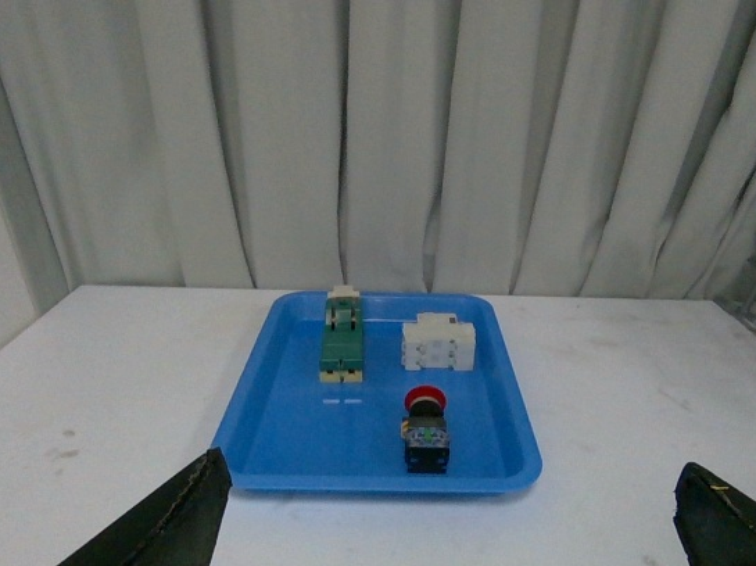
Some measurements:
Q1. In this image, would the white terminal block located at (439, 340) be right or left of the blue tray located at (293, 430)?
A1. right

Q2. Moving the blue tray located at (293, 430) toward the white terminal block located at (439, 340): up or down, as seen in the picture?
A2. up

Q3. Does the white terminal block located at (439, 340) have a width below 3 cm? True or false?
A3. false

